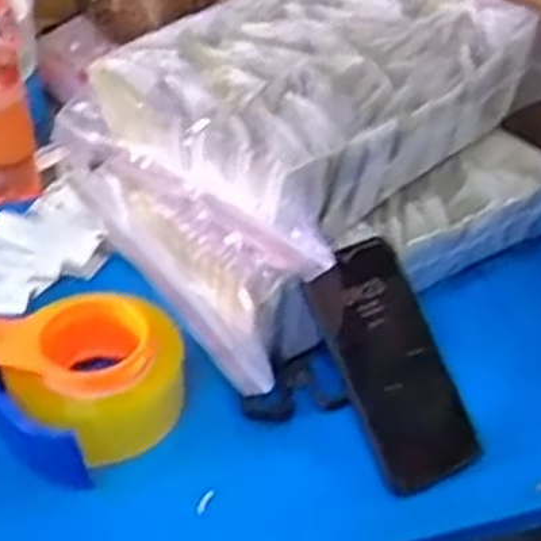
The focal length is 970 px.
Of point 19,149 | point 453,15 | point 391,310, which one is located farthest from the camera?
point 19,149

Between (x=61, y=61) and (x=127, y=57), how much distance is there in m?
0.409

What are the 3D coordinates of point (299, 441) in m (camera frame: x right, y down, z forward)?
(0.020, 0.122, 0.703)

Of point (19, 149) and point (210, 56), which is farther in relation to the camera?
point (19, 149)

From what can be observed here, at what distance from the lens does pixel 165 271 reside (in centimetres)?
75.5

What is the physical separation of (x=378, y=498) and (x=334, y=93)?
0.275 metres

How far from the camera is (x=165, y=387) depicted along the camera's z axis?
68.3cm

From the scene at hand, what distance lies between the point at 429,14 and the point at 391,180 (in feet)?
0.523

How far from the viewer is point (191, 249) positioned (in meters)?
0.720

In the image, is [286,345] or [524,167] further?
[524,167]

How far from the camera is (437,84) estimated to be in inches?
28.00

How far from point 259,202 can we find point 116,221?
0.199m

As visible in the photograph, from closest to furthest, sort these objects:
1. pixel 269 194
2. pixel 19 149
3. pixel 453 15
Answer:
pixel 269 194 → pixel 453 15 → pixel 19 149

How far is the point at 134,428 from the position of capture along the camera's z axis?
664mm

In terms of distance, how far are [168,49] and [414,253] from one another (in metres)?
0.251

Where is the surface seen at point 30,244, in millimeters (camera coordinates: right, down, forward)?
(-204, -23, 814)

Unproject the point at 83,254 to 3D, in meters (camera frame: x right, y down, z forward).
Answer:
(-0.165, -0.014, 0.842)

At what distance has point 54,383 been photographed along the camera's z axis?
0.660 meters

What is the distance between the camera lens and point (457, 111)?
764 mm

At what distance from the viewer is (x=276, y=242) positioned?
62.6cm

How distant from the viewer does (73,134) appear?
74.0 centimetres

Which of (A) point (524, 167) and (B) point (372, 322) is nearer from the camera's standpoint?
(B) point (372, 322)

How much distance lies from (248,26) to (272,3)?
0.053 metres
